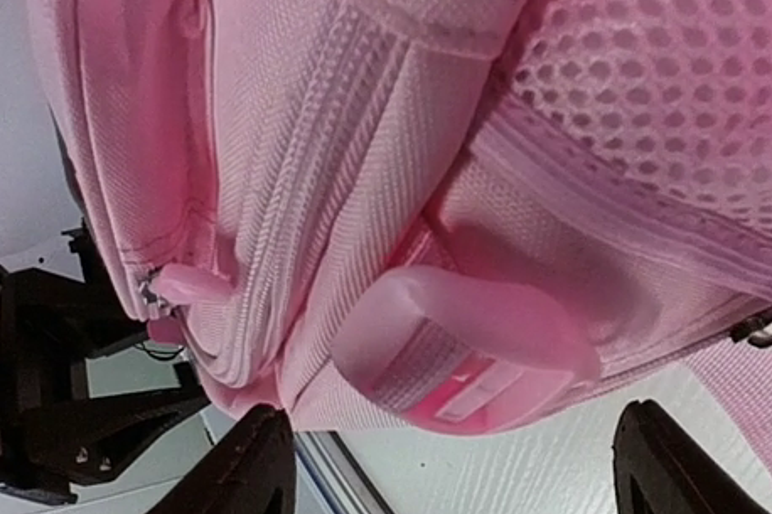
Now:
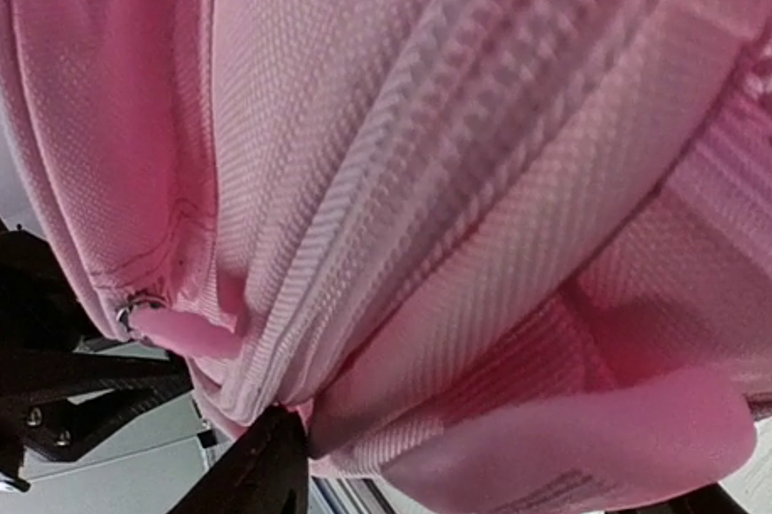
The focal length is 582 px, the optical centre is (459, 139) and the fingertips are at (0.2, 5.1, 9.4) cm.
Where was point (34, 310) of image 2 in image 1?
[55, 335]
